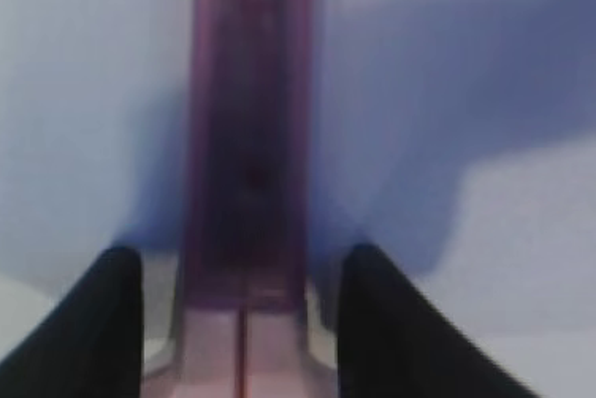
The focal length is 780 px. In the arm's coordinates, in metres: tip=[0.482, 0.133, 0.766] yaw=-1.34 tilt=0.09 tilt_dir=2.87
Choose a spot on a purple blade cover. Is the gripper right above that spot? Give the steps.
Purple blade cover: pixel (252, 59)
Going straight down, the gripper lands at: (242, 301)
Error right in the picture ≈ 0.001 m
Error up in the picture ≈ 0.041 m
Picture right, in the arm's axes = (cos(yaw), sin(yaw)) = (cos(-1.34), sin(-1.34)) = (0.229, -0.973)
Picture up, in the arm's axes = (-sin(yaw), cos(yaw)) = (0.973, 0.229)
Move = error right × picture right + error up × picture up = 0.001 × (0.229, -0.973) + 0.041 × (0.973, 0.229) = (0.040, 0.008) m
Target = tip + move = (0.482, 0.133) + (0.040, 0.008) = (0.522, 0.141) m
Length of the move = √(0.040² + 0.008²) = 0.041 m
Lined up (within 0.02 m)? 0.041 ≥ 0.02, so no
